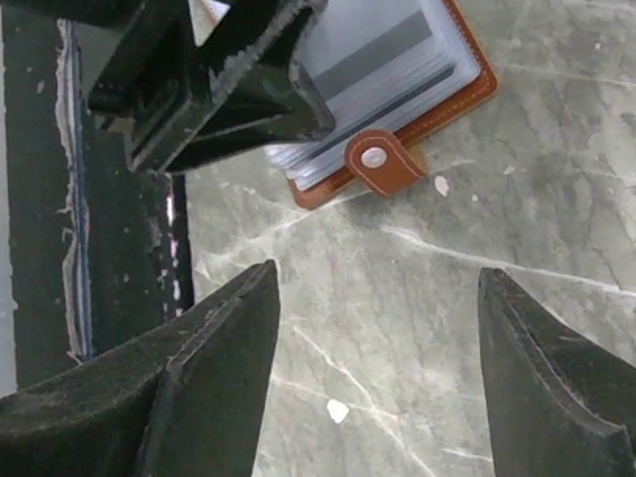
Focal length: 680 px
To grasp the brown leather at (385, 178), what opening width is needed?
(a) 0.022 metres (b) 0.010 metres (c) 0.005 metres (d) 0.002 metres
Answer:
a
Camera-to-brown leather at (385, 178) range?
(a) 0.266 metres (b) 0.141 metres (c) 0.075 metres (d) 0.499 metres
Answer:
a
